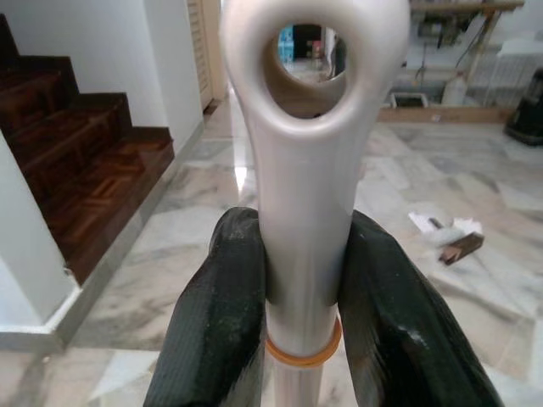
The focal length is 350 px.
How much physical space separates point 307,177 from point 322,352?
66 mm

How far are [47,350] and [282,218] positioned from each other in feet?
3.586

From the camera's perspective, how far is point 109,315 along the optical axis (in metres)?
0.999

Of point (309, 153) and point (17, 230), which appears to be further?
point (17, 230)

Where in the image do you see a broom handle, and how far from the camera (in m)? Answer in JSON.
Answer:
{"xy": [305, 203], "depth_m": 0.067}

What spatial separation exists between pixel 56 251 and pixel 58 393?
33.6 centimetres

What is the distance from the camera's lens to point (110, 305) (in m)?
1.029

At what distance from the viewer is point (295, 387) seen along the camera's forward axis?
0.382ft

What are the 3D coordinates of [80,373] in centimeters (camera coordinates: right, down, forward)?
(-48.7, 42.7, 85.8)

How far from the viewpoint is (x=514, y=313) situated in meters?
0.980

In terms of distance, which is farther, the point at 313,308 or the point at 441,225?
the point at 441,225

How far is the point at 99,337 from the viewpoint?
941mm

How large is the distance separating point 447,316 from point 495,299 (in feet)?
3.841

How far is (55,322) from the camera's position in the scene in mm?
881

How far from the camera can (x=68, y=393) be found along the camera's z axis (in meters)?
0.820

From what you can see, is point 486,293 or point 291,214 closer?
point 291,214

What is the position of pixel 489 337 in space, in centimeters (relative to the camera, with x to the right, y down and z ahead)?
(57.0, 36.1, 91.8)

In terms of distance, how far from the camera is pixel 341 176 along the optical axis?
6.6 cm
